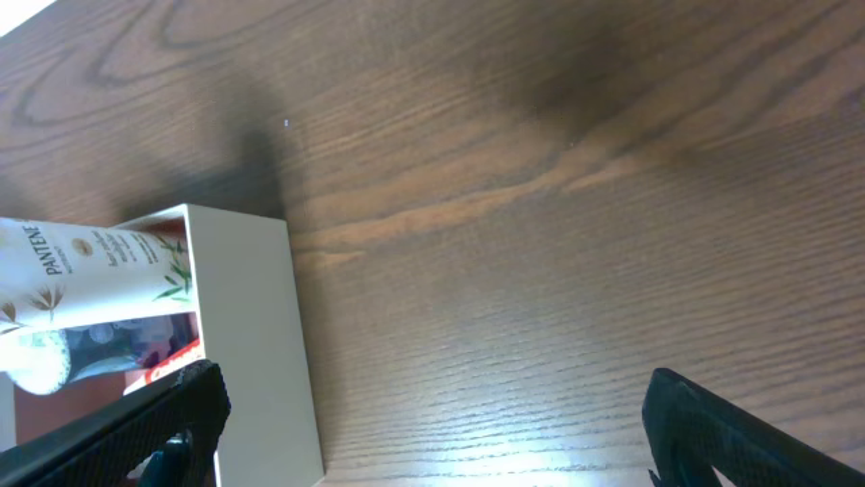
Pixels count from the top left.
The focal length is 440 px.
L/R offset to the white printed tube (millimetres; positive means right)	-169
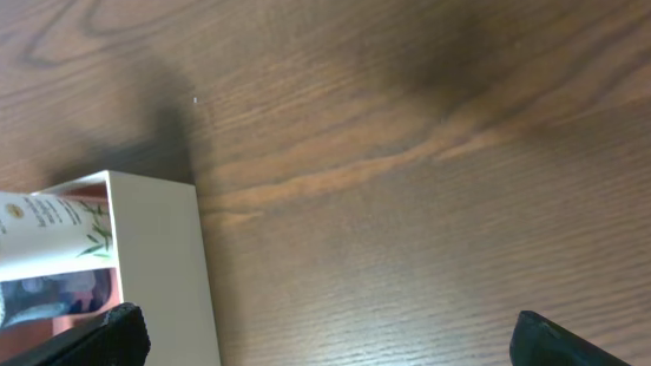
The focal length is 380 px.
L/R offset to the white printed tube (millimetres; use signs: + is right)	-171
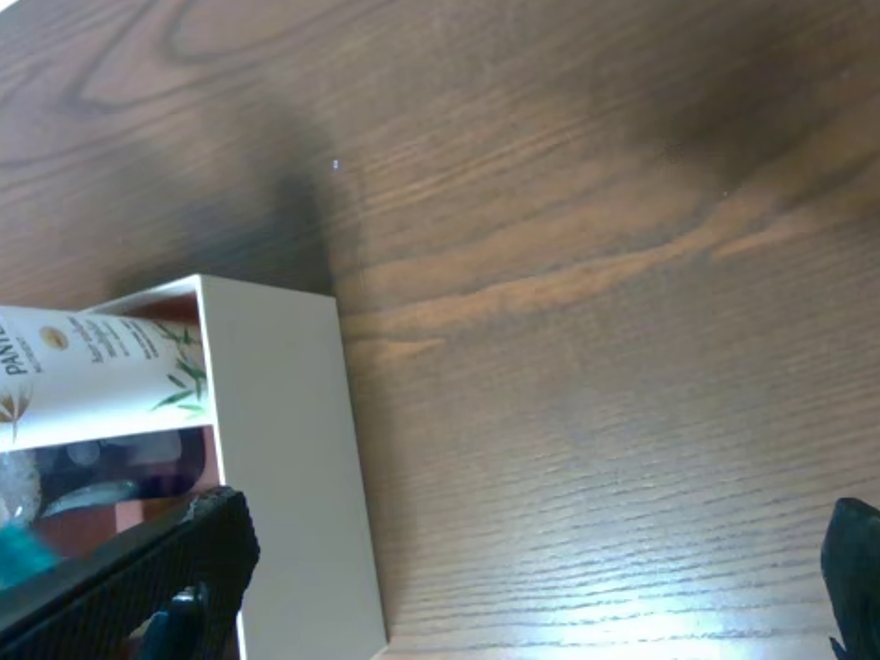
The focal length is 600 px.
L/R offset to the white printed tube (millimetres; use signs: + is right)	-169
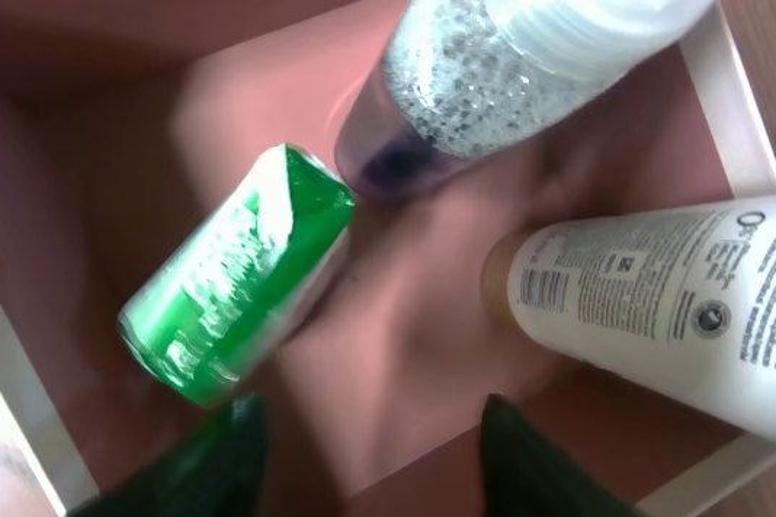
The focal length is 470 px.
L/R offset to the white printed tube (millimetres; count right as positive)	+74
